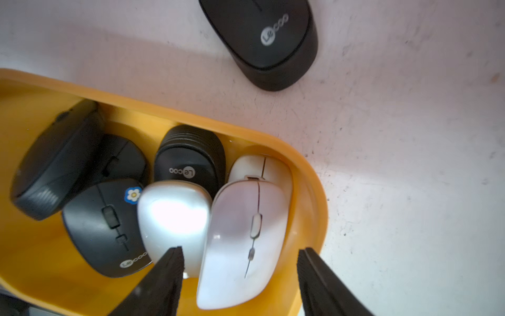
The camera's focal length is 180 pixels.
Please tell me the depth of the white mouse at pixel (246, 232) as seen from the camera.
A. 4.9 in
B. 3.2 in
A. 4.9 in
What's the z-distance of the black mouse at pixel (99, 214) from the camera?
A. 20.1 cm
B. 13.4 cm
B. 13.4 cm
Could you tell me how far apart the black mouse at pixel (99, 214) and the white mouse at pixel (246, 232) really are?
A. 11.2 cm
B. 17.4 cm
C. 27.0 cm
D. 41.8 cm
A. 11.2 cm
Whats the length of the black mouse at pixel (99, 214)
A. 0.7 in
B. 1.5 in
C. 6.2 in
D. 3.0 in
D. 3.0 in
